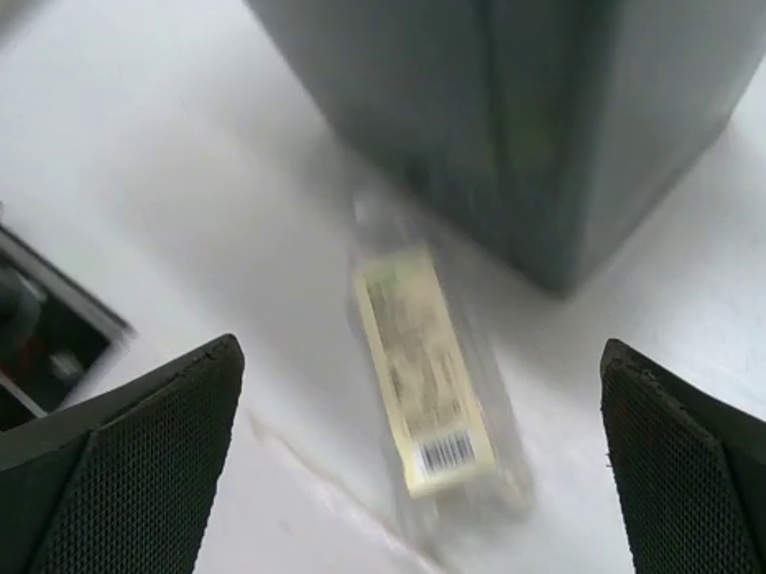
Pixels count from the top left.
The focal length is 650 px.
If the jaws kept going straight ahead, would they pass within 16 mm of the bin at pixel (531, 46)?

No.

